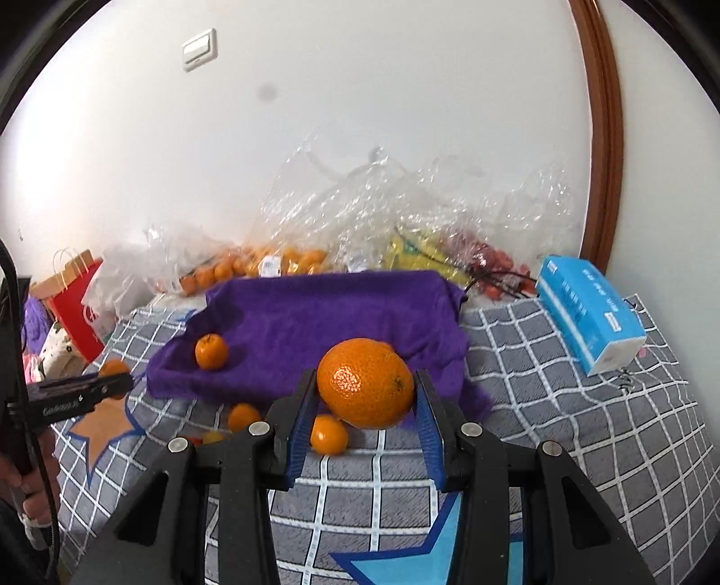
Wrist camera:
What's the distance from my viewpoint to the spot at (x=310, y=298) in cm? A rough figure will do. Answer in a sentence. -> The camera is 40 centimeters from the spot at (x=310, y=298).
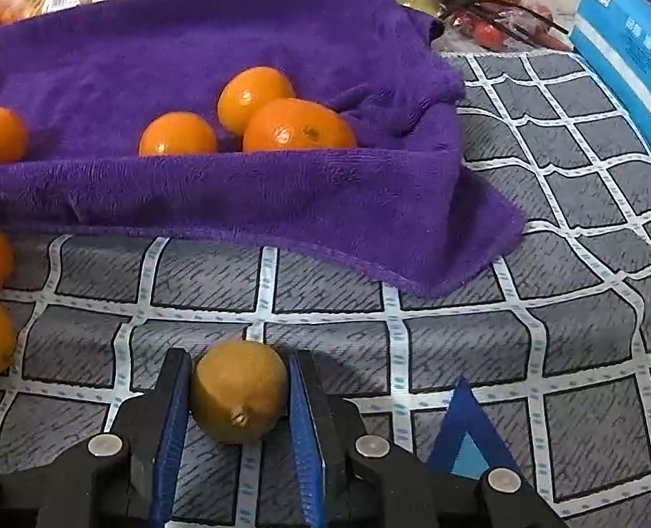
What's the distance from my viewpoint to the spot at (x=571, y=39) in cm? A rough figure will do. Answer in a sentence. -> The camera is 26 centimeters from the spot at (x=571, y=39).
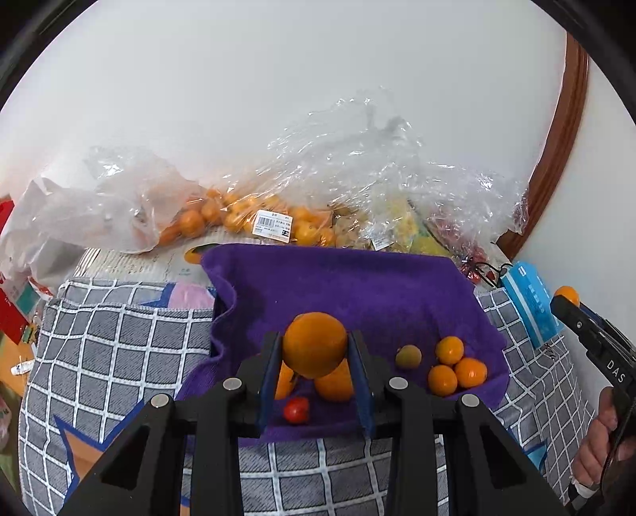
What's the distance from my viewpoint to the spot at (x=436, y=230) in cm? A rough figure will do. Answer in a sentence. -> The camera is 35 centimeters from the spot at (x=436, y=230).
